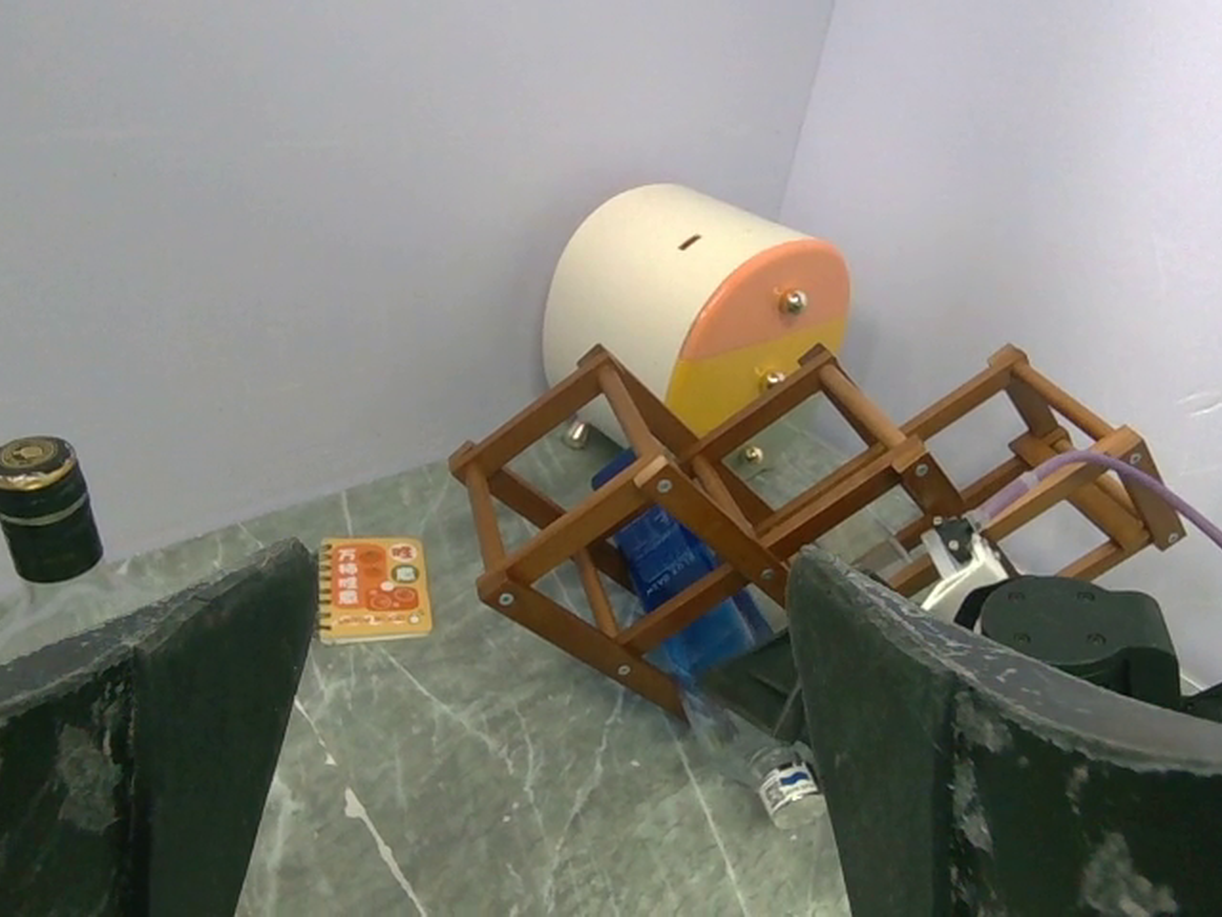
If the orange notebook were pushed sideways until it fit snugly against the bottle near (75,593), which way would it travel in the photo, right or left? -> left
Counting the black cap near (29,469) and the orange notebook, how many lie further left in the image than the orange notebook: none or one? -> one
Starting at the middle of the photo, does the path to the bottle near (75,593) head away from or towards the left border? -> towards
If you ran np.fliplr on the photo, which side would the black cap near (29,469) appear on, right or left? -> right
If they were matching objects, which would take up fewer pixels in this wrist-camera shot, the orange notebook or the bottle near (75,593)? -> the orange notebook
